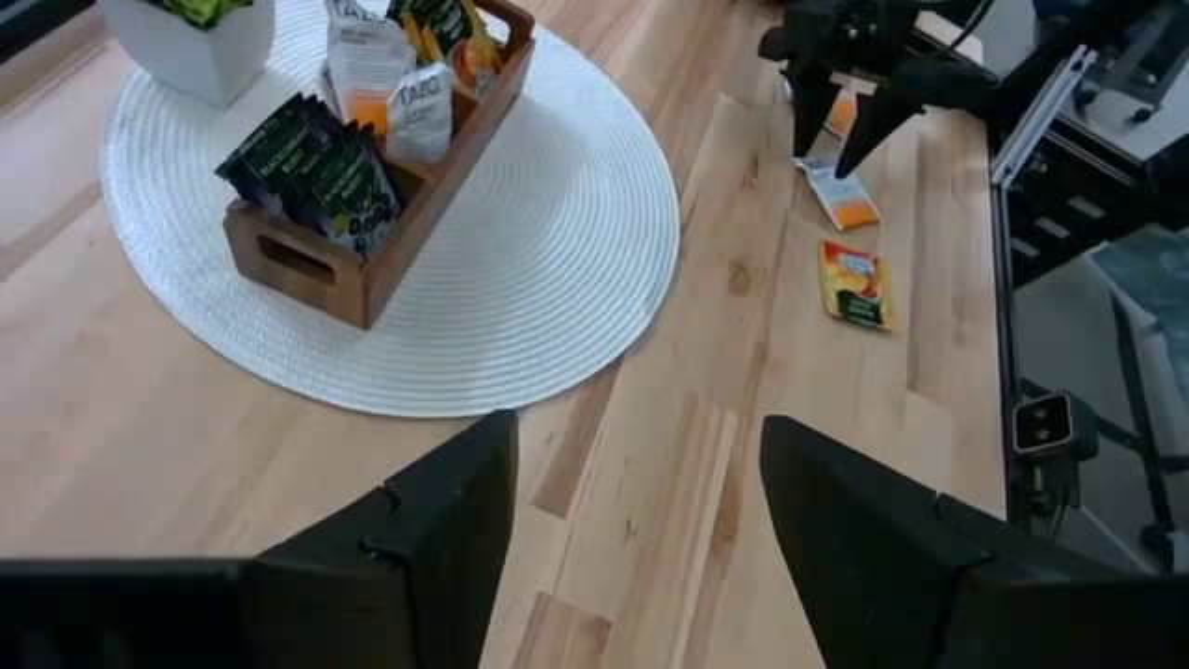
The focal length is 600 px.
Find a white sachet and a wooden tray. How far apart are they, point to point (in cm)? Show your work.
White sachet: pixel (418, 108), depth ≈ 35.3 cm
Wooden tray: pixel (287, 257), depth ≈ 31.8 cm
Offset in the image plane ≈ 11.0 cm
Depth offset = 35.3 - 31.8 = 3.5 cm
Total distance = √(offset in the image plane² + depth offset²) = √(11.0² + 3.5²) = 11.5 cm
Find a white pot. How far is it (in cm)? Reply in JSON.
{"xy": [209, 64], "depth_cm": 34.4}
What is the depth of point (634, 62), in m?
0.550
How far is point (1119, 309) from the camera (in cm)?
235.8
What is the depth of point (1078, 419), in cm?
44.5
